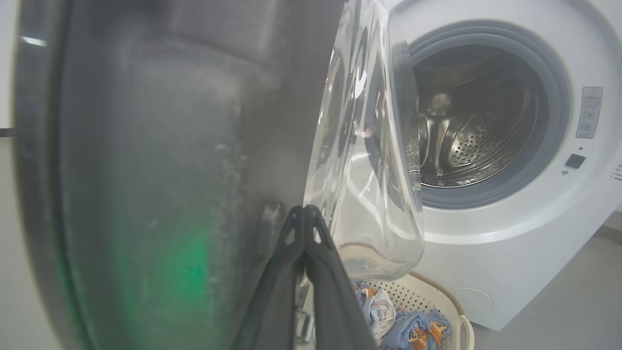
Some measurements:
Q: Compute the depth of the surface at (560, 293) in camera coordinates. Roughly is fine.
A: 663 mm
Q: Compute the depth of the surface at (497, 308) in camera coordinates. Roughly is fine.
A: 502 mm
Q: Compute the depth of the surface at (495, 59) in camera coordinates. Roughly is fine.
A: 355 mm
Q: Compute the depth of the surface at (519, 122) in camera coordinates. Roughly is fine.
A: 379 mm
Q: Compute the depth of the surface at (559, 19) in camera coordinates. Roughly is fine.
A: 296 mm
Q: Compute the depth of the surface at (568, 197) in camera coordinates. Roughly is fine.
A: 378 mm
